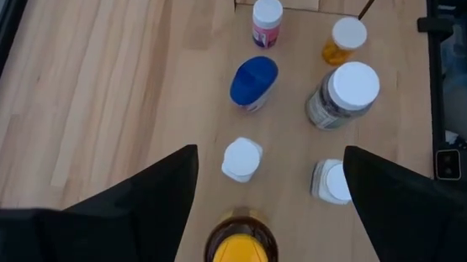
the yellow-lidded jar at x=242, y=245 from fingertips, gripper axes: Left 0.7 in, then down 5.2 in, then forward 3.3 in.
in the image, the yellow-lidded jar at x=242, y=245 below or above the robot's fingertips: Below.
